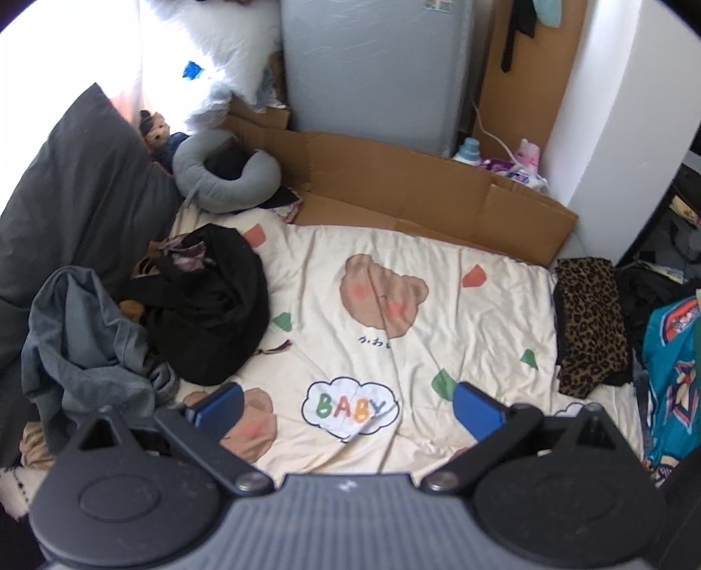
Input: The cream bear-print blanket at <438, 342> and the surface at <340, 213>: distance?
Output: 44.3 centimetres or so.
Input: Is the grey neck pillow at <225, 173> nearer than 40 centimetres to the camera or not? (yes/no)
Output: No.
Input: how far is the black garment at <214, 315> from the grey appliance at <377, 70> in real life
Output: Just about 62.9 centimetres.
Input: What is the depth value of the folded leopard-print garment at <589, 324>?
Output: Close to 56.7 centimetres.
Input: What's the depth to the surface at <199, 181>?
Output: Maybe 65.1 centimetres.
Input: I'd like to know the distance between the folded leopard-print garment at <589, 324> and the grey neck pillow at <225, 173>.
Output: Straight line: 93.1 centimetres.
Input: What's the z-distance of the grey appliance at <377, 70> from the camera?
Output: Close to 57.6 centimetres.
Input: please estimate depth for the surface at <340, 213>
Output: 85.1 centimetres or so.
